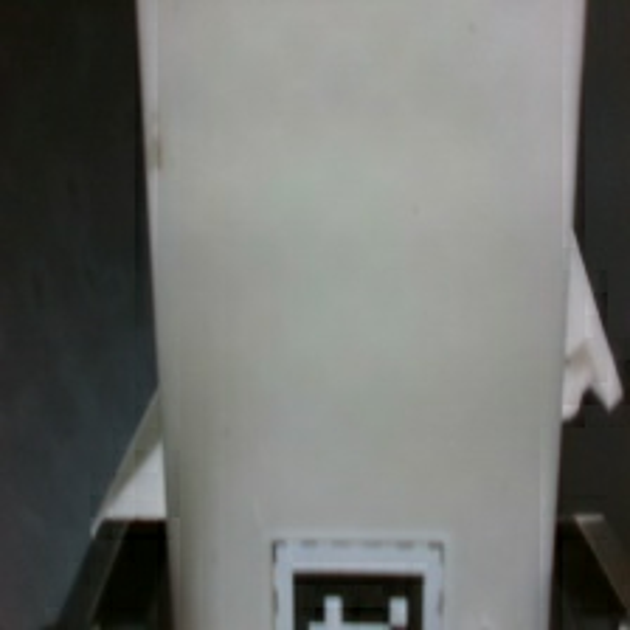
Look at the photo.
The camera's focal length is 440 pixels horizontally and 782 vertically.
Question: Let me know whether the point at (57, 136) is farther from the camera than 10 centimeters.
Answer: yes

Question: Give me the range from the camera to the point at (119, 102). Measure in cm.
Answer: Roughly 22.9 centimeters.

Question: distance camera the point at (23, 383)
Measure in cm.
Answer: Somewhere near 25.6 centimeters.

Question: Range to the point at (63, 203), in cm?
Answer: Estimated at 23.8 centimeters.

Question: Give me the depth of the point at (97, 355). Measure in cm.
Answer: It's 25.2 centimeters away.

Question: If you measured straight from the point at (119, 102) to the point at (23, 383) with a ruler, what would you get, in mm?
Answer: The distance is about 111 millimeters.

